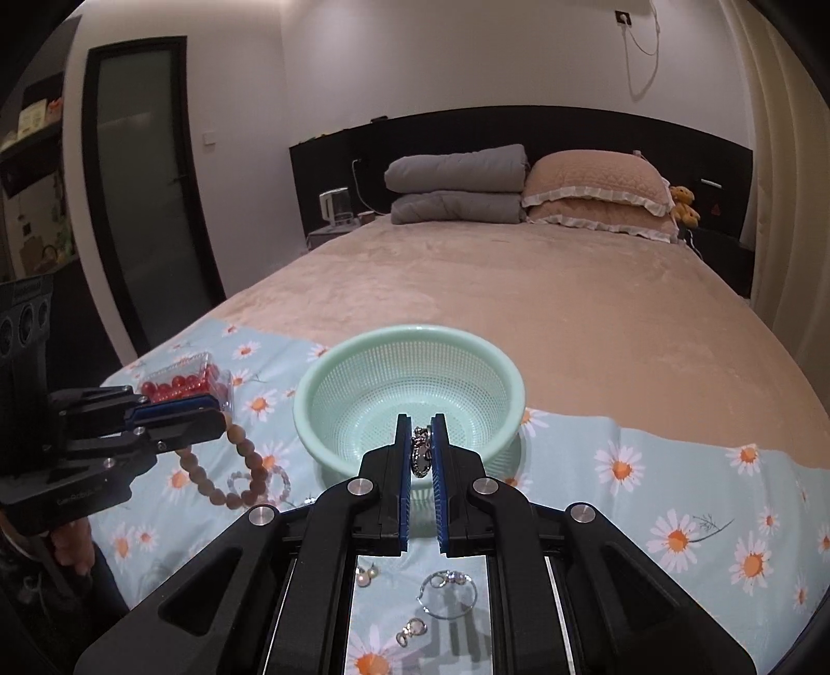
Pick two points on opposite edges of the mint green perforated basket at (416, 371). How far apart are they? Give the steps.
Real size ≈ 20.6 cm
Opposite edges: (293, 409), (523, 385)
Size in pixels = sqrt((523 - 293)^2 + (409 - 385)^2) = 231 px
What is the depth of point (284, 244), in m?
2.124
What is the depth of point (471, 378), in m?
0.351
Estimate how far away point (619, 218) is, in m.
1.021
